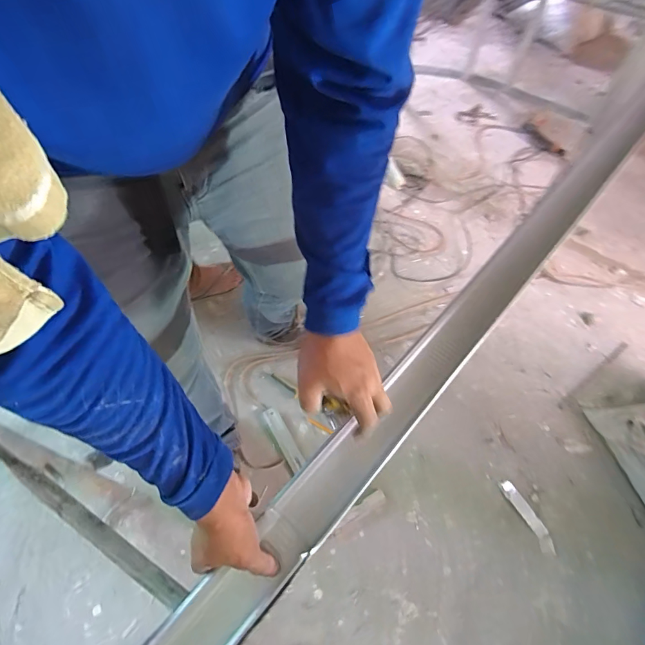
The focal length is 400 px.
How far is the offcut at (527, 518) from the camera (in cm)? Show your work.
Edge pixels: (504, 481), (555, 555)
Actual size: about 21.9 cm
Size in the image = sqrt((555 - 504)^2 + (555 - 481)^2) = 90 px
Depth = focal length * actual size / size in the image = 400 * 21.9 / 90 = 97.3 cm
